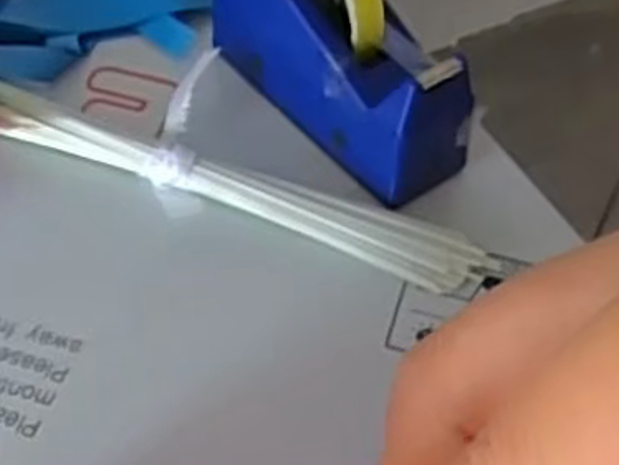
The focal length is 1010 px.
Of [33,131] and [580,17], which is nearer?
[33,131]

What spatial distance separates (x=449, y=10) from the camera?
1563 millimetres

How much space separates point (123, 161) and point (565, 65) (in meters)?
1.087

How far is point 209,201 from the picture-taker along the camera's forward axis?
0.665 metres

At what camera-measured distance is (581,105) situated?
160.9cm

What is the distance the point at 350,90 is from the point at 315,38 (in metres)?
0.042

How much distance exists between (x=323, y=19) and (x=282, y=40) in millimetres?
39

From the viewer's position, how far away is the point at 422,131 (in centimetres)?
64.0

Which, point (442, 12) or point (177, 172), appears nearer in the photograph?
point (177, 172)

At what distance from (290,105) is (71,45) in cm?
17.4

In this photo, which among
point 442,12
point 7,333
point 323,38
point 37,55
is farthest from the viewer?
point 442,12

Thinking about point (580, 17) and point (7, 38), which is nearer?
point (7, 38)

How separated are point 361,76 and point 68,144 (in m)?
0.203

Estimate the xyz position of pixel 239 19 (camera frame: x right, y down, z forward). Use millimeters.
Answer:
(-49, -149, 729)

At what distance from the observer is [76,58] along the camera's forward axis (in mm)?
763

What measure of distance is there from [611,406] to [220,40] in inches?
26.80

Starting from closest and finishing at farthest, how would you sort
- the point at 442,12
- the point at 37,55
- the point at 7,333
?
the point at 7,333, the point at 37,55, the point at 442,12

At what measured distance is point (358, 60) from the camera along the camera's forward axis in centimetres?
66.2

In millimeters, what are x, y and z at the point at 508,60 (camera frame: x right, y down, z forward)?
(310, -266, 1606)

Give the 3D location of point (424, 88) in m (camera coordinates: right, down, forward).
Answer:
(0.069, -0.086, 0.618)

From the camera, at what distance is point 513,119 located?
1602mm

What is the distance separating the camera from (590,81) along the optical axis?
63.41 inches

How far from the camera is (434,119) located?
2.098 ft
